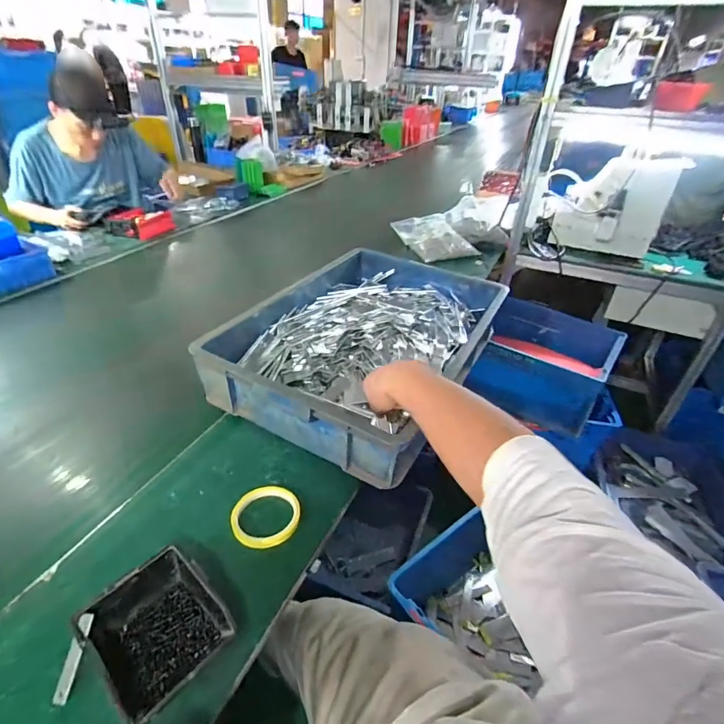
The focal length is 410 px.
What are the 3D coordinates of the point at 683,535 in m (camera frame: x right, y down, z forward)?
(1.029, 0.556, 1.323)

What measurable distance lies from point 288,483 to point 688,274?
1487mm

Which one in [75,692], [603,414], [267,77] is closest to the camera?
[75,692]

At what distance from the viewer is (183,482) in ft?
2.14

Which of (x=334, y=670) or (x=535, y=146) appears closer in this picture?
(x=334, y=670)

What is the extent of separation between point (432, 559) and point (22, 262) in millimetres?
1415

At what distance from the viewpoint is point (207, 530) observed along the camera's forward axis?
586mm

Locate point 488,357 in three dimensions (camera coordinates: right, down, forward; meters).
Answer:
(0.412, -0.016, 1.348)

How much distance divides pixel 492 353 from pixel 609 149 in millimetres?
890

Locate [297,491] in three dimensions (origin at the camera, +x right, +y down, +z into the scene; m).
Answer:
(-0.098, 0.198, 0.632)

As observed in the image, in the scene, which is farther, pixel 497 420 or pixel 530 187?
pixel 530 187

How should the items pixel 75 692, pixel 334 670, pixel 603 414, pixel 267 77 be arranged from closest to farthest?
pixel 75 692
pixel 334 670
pixel 603 414
pixel 267 77

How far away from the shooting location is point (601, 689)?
0.24 meters

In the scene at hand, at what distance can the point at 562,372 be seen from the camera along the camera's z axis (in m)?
1.24

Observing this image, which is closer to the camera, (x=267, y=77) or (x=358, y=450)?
(x=358, y=450)

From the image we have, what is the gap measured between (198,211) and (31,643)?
1.70 m

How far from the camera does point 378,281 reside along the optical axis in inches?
42.08

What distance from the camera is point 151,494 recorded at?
63.0cm

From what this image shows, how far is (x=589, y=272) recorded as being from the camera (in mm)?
1516

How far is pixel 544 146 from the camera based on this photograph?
1.40 m

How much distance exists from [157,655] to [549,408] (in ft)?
4.12

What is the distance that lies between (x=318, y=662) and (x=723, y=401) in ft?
5.81

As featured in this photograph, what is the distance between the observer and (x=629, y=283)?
1504 millimetres
